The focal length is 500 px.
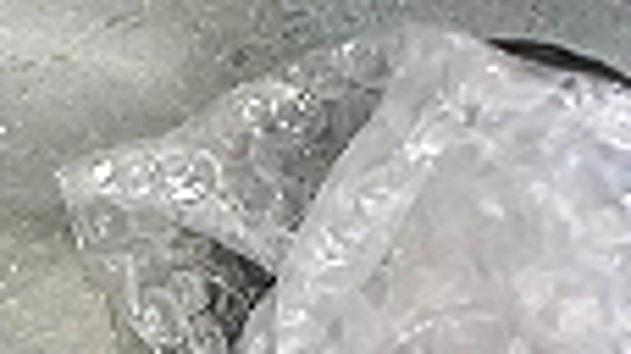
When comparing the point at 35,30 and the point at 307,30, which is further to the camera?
the point at 307,30

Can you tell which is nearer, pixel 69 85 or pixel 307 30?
pixel 69 85

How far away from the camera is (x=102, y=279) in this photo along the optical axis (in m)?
0.289

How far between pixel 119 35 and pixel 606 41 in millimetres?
529

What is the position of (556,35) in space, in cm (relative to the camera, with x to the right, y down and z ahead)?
(24.6, -14.6, 53.0)

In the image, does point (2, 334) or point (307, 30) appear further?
point (307, 30)

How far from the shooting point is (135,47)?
308mm

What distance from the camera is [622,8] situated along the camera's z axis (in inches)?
23.78

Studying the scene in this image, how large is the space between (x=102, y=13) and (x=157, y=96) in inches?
2.36

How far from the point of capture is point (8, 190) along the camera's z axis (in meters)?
0.265

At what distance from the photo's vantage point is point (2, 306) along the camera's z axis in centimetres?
26.0

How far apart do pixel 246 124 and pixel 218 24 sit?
0.146 metres

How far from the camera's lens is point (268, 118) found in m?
0.220

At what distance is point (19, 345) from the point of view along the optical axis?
0.866ft

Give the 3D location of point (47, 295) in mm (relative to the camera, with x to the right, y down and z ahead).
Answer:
(-150, 66, 272)

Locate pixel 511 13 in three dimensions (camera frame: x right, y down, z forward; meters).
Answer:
(0.188, -0.158, 0.494)

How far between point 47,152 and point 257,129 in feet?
0.462

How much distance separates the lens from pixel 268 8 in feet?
1.170

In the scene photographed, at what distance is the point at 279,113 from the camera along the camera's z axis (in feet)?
0.728

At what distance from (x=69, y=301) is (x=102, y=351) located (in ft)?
0.117

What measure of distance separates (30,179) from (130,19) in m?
0.116
